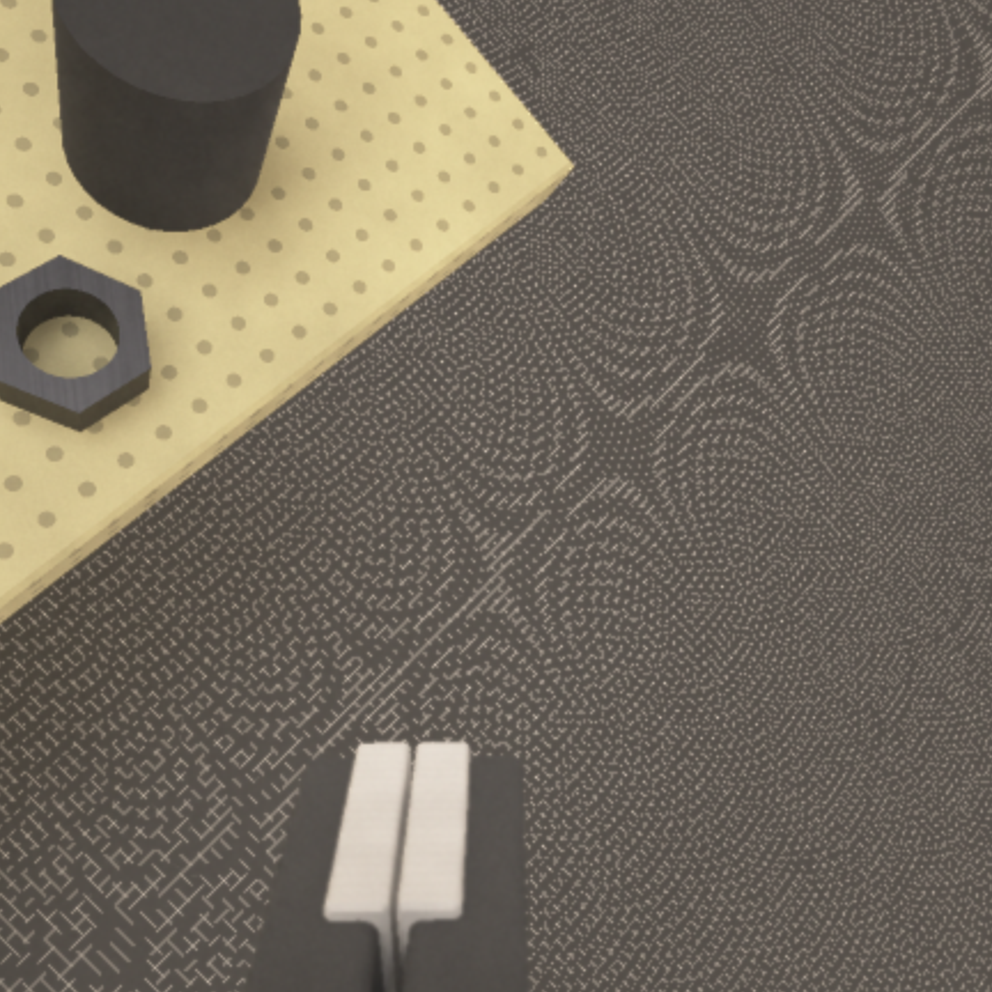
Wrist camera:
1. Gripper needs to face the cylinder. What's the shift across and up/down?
Move 0.071 meters left and 0.070 meters up to align with the cylinder.
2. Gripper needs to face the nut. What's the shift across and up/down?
Move 0.111 meters left and 0.009 meters up to align with the nut.
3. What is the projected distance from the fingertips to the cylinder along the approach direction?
Estimated 0.174 meters.
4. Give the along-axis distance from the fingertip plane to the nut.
About 0.186 meters, forward only.
